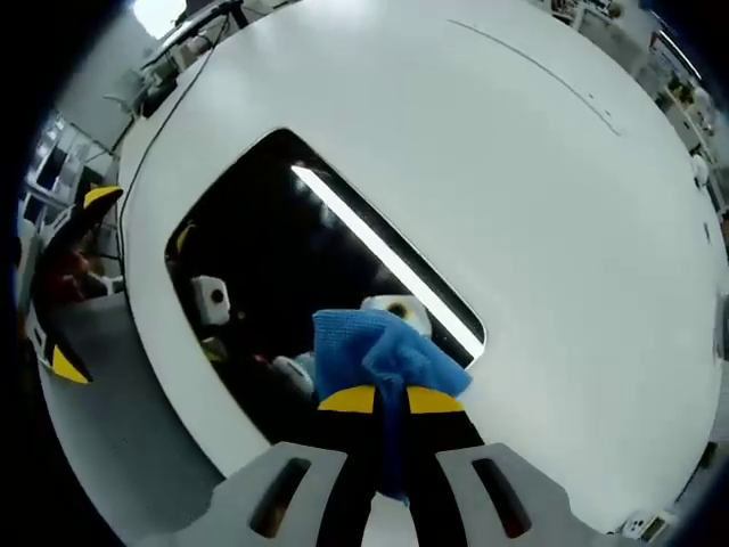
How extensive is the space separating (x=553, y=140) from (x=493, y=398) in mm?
221

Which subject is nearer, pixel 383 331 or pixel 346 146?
pixel 383 331

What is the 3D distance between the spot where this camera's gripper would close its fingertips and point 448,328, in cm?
3.9

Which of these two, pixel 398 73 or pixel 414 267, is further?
pixel 398 73

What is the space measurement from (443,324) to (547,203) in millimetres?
122

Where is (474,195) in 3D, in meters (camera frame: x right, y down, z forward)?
(0.063, -0.056, 0.146)

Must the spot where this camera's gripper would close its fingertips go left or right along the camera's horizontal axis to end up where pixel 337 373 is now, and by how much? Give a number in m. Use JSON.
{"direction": "left", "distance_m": 0.033}

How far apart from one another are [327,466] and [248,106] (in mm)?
294

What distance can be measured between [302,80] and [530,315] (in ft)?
0.964

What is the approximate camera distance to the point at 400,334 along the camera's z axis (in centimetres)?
11.3

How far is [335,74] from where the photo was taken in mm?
175

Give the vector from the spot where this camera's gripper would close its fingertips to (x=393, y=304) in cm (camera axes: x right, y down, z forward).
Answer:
(-0.4, -4.1, 0.6)

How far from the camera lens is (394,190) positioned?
149 millimetres

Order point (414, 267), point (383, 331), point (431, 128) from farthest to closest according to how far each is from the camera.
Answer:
1. point (431, 128)
2. point (414, 267)
3. point (383, 331)

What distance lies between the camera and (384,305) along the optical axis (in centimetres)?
13.3

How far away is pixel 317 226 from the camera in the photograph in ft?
0.472

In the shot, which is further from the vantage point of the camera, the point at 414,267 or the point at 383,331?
the point at 414,267

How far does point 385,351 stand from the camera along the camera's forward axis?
0.110 metres

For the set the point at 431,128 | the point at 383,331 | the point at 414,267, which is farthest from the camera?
the point at 431,128

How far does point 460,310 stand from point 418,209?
67 millimetres

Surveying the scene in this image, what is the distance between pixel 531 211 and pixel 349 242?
12.8 centimetres

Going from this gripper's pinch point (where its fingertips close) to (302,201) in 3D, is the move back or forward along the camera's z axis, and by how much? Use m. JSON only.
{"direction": "forward", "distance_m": 0.020}

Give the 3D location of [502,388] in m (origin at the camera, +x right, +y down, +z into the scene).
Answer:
(0.077, 0.068, 0.127)

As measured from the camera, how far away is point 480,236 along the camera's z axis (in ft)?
0.465

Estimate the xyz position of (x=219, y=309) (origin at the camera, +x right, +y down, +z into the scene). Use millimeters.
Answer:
(-113, 21, 142)

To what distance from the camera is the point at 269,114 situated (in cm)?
17.1

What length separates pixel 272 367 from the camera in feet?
0.437
